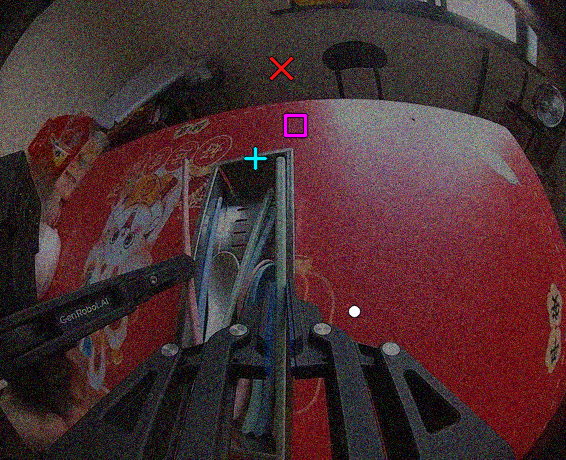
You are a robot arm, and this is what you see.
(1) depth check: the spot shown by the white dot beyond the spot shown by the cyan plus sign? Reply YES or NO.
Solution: NO
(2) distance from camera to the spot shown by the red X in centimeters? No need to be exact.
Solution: 84cm
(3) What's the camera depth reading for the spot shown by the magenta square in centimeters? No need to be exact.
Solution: 32cm
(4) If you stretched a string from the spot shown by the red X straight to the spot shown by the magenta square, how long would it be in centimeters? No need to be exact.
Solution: 83cm
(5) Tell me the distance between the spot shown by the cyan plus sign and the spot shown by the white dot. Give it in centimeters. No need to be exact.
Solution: 19cm
